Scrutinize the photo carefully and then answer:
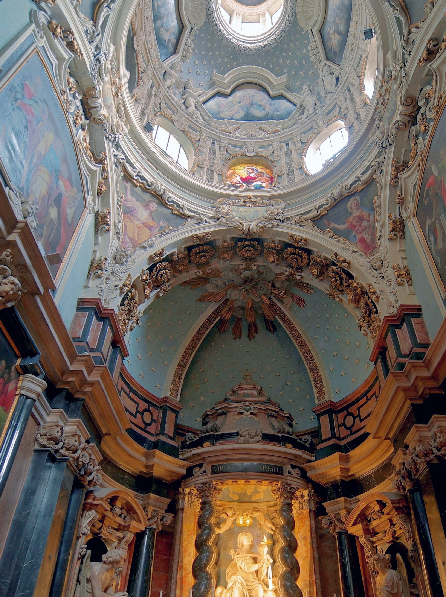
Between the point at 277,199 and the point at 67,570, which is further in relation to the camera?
the point at 277,199

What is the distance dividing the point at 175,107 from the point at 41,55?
7307 mm

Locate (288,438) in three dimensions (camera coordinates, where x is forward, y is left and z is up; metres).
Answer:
(12.27, -1.68, -3.57)

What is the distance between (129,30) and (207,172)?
3995 mm

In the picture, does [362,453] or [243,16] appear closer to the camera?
[362,453]

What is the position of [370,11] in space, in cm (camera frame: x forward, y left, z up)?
(1122, -324, 625)

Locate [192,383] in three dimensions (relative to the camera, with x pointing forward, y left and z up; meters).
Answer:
(13.97, 0.85, -2.43)

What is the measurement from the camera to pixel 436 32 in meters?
8.76

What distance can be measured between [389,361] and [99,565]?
6.80 metres

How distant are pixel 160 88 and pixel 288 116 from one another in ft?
14.4

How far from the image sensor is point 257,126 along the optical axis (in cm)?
1643

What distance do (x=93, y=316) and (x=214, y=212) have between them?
4690 mm

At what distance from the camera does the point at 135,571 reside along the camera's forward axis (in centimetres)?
979

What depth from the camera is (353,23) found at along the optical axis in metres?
14.4

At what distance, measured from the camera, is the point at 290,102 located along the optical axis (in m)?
16.8

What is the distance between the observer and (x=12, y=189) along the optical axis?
23.1 ft

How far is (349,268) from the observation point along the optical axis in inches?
464

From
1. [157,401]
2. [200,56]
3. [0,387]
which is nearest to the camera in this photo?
[0,387]

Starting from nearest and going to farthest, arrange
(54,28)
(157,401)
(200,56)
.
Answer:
1. (54,28)
2. (157,401)
3. (200,56)

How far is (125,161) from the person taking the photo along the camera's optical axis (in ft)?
38.5

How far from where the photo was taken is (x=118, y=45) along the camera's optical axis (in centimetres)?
1126

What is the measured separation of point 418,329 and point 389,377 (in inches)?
54.2
